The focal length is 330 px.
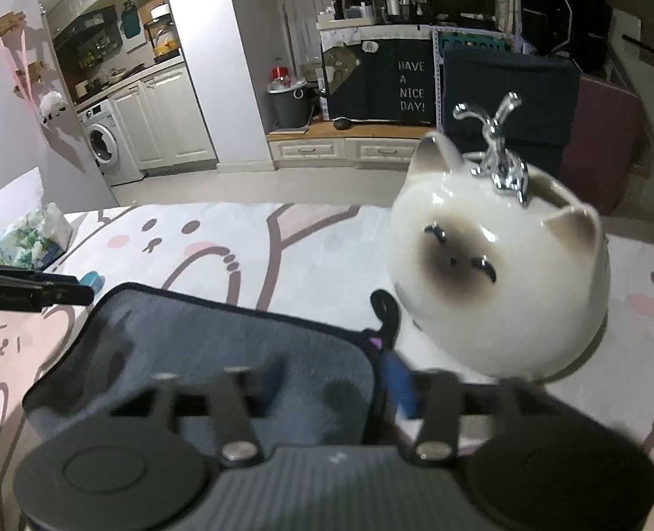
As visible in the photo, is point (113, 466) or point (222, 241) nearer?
point (113, 466)

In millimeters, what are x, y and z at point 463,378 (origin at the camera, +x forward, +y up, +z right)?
(193, -74, 89)

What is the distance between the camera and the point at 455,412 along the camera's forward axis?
6.7 centimetres

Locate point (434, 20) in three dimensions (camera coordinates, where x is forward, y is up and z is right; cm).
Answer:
(132.3, 132.5, 55.9)

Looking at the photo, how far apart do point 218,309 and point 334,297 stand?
9.8 centimetres

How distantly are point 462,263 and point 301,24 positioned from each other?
7.388 ft

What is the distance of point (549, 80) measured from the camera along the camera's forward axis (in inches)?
23.48

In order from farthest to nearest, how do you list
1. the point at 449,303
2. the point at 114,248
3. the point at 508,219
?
the point at 114,248 → the point at 449,303 → the point at 508,219

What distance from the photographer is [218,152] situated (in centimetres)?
212.1

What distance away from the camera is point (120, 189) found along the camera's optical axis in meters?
2.50

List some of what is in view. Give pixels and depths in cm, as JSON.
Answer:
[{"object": "cat-face ceramic pot", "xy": [500, 268], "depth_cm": 14.8}]

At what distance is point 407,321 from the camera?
0.23m

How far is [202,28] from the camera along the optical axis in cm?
144.6

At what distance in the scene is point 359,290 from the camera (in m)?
0.26

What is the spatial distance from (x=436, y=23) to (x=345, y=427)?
6.019 feet

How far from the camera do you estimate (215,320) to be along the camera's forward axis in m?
0.26

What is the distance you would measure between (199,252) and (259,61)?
1.84m
